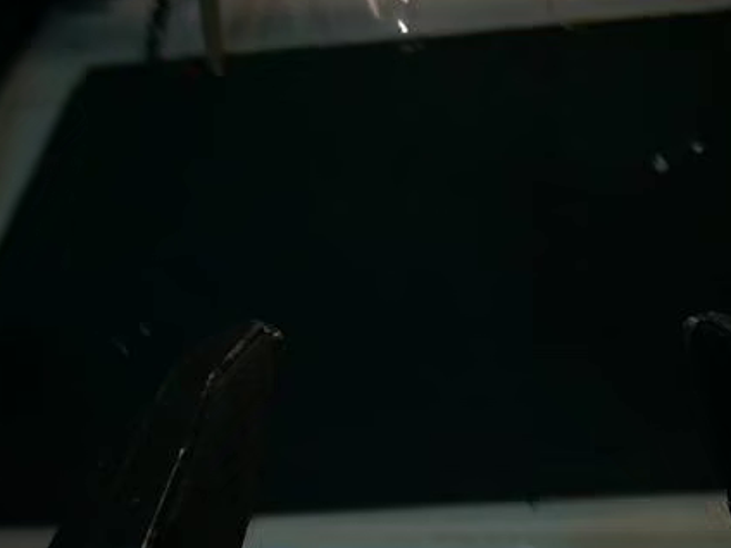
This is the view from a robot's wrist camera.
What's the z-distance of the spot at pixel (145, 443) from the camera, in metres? 0.078 m
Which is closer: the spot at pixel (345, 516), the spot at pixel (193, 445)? the spot at pixel (193, 445)
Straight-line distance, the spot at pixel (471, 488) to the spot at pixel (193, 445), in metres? 0.822 m
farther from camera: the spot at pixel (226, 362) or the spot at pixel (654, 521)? the spot at pixel (654, 521)
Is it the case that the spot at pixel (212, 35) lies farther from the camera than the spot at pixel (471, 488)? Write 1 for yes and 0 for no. 1
